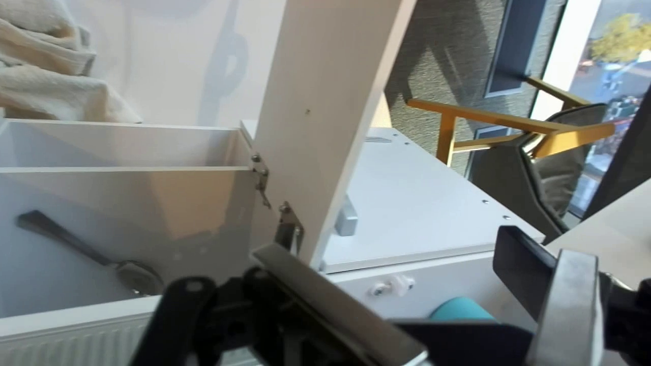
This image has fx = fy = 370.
the spot at [343, 316] or the spot at [622, 34] farther away ... spot at [622, 34]
further back: the spot at [262, 165] or the spot at [521, 41] ... spot at [521, 41]
shallower of the spot at [52, 103] and the spot at [540, 305] ... spot at [540, 305]
depth of the spot at [124, 204] (inches) ... 14.4
estimated 3D distance, the spot at [52, 103] to the spot at [262, 165] (inches) ... 10.1
